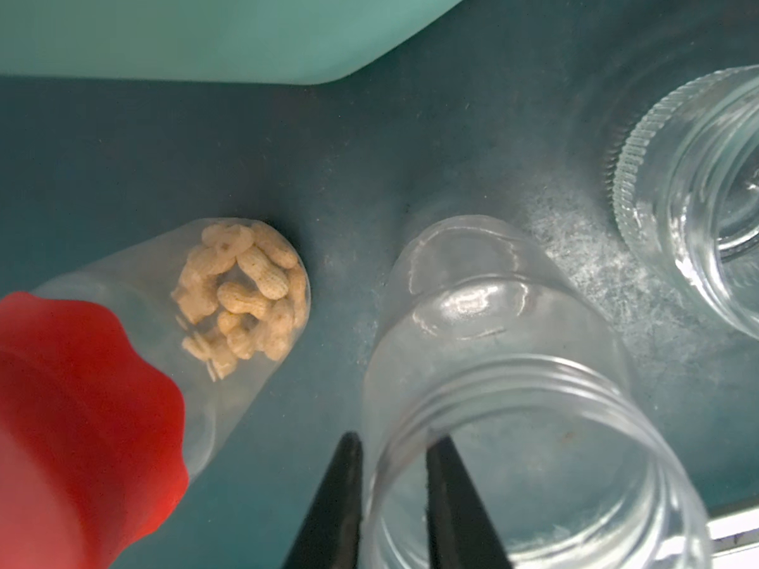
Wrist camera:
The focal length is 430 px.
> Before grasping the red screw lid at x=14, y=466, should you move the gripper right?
No.
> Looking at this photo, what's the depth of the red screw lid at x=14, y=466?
8.4 cm.
